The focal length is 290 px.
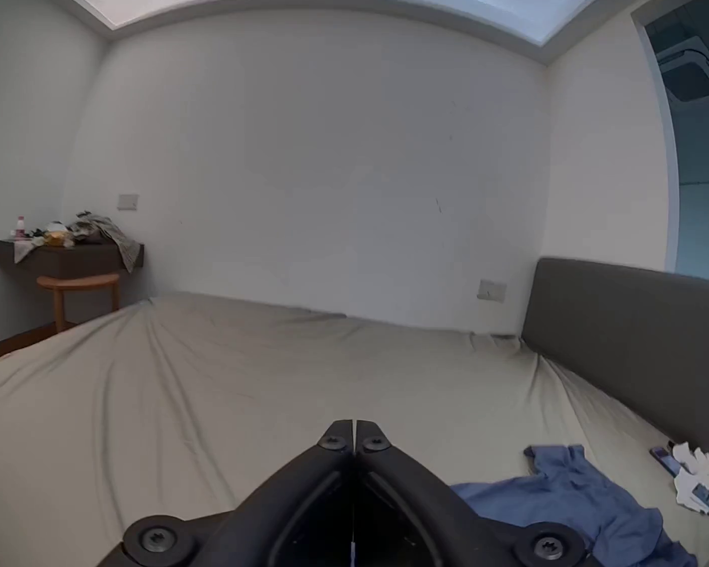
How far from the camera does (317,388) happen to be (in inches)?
27.67

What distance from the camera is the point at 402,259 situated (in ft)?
4.743

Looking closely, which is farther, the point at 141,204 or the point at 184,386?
the point at 141,204

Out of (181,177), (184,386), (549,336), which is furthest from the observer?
(181,177)

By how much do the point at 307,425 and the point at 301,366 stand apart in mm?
290

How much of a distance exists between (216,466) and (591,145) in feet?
6.145

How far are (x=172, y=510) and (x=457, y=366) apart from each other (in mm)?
956

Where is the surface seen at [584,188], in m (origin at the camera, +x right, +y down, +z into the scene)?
(1.163, -0.495, 1.098)

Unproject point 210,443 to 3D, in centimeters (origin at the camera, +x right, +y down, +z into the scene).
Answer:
(-25.9, 28.3, 41.7)

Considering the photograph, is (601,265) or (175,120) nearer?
(601,265)

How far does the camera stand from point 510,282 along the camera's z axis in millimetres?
1472

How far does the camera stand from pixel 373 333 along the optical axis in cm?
125.8

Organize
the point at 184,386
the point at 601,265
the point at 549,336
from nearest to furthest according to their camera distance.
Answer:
the point at 184,386
the point at 601,265
the point at 549,336

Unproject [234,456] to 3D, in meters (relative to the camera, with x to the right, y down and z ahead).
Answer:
(-0.206, 0.292, 0.402)

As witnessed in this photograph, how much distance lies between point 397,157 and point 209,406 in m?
1.356

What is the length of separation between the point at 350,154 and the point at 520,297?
4.035 feet

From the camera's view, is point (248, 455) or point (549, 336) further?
point (549, 336)

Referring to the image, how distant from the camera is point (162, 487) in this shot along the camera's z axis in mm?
287

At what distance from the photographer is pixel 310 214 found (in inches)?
55.36

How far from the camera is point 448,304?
1482 mm

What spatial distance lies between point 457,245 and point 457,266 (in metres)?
0.115

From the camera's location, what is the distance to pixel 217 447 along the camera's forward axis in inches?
16.18

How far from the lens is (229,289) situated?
1444 mm
